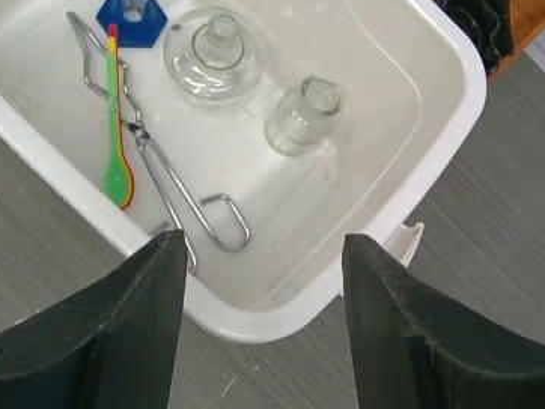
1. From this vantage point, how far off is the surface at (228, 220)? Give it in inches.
about 18.6 inches
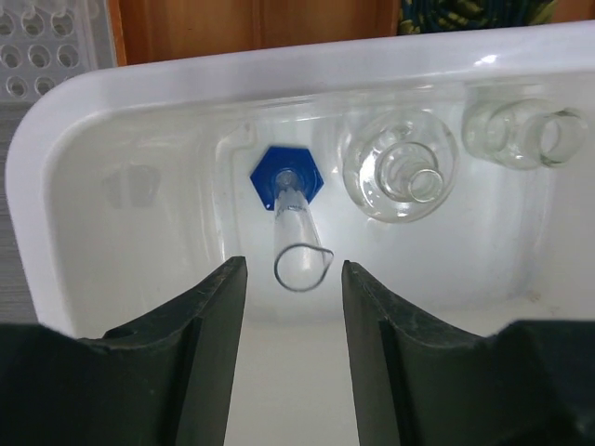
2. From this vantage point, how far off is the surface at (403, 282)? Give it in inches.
about 12.8 inches
